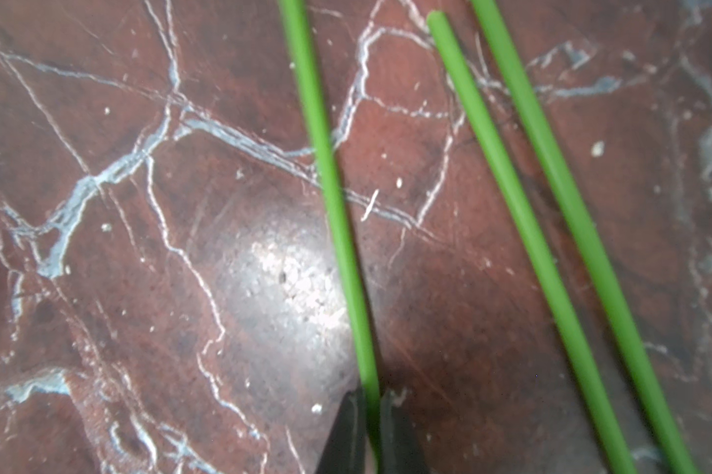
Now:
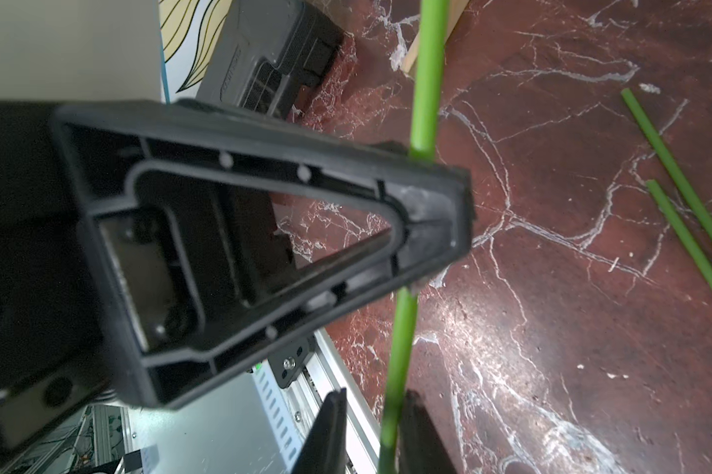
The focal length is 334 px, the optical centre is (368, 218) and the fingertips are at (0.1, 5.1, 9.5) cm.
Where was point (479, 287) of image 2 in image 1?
[135, 270]
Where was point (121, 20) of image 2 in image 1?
out of view
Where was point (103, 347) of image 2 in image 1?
out of view
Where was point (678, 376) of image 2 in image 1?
[464, 406]
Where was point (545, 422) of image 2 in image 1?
out of view
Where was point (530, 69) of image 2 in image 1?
out of view
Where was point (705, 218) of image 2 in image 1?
[525, 100]
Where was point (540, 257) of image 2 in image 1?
[243, 198]
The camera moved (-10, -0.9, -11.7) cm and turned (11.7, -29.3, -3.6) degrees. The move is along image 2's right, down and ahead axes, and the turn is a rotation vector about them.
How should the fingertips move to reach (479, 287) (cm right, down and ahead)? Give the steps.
Match in image 1: (135, 270)
Lens distortion: small
Without the rotation = (135, 270) rotated by (-11.7, 29.3, 3.6) degrees = (326, 320)
Parallax in x = 326 - 479 = -153 px
Pixels from centre = 326 - 368 = -42 px
Depth = (focal length * move right - pixels from centre * move ahead) / parallax = (334 * (-10) - (-42) * (-11.7)) / (-153) = (-3340 - 491.4) / (-153) = -3831.4 / (-153) = 25.0 cm
Right of the camera: about 8.3 cm
Down from the camera: about 4.9 cm
Offset = (right, down, depth) - fingertips = (8.3, 4.9, 25.0) - (0.1, 5.1, 9.5) = (8.2, -0.2, 15.5) cm
Between the fingers? no
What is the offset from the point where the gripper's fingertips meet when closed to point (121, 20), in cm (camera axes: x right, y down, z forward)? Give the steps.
Match in image 1: out of view, so can't triangulate
Depth by eye: about 8.9 cm
Right of the camera: about -6.6 cm
Down from the camera: about -5.0 cm
Offset = (right, down, depth) - fingertips = (-6.6, -5.0, 8.9) - (0.1, 5.1, 9.5) = (-6.7, -10.1, -0.6) cm
Between the fingers? no
